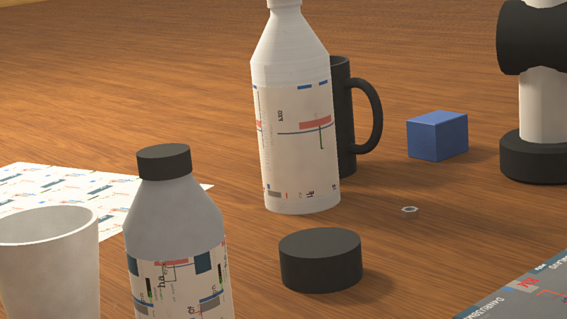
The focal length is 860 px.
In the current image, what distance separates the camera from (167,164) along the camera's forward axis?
46.6cm

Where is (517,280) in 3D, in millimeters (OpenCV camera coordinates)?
(110, 56, 403)

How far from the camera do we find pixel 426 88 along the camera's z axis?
3.964 feet

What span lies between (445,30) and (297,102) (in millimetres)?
1069

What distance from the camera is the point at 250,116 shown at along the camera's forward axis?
3.760 ft

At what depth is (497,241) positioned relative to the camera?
2.153ft

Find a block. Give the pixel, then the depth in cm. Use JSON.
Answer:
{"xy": [437, 135], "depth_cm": 85.9}

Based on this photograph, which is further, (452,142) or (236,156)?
(236,156)

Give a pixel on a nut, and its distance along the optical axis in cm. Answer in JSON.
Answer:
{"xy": [409, 212], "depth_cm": 71.7}

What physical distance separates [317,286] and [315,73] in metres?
0.21

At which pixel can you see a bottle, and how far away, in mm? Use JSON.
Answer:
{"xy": [294, 114], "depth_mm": 731}

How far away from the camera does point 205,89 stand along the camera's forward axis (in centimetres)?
135.5

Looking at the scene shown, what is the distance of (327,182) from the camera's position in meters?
0.76

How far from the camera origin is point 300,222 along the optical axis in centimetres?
73.6

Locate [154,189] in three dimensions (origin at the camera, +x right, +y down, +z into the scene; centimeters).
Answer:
(-7.1, 1.6, 47.0)

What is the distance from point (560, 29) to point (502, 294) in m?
0.41

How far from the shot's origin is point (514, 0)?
0.78m

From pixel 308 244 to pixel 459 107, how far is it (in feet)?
1.73

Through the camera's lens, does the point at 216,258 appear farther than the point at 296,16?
No

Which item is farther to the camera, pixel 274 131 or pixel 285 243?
pixel 274 131
